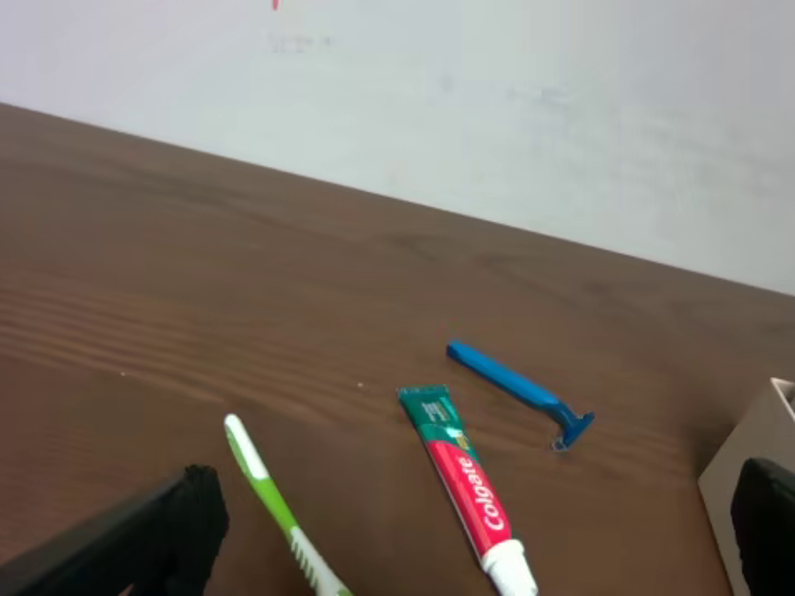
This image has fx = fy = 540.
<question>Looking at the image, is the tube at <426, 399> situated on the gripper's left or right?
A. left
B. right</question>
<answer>A</answer>
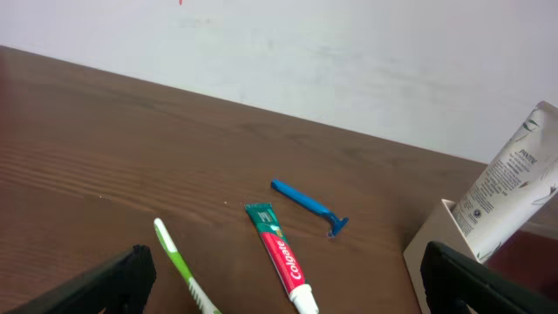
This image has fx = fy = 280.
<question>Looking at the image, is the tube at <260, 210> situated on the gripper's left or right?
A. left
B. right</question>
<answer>A</answer>
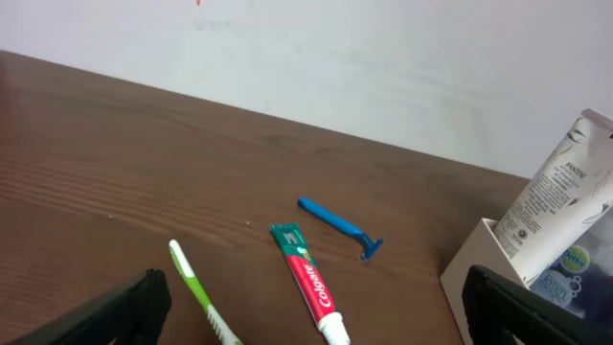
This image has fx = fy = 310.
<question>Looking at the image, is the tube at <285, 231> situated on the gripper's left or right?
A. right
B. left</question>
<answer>B</answer>
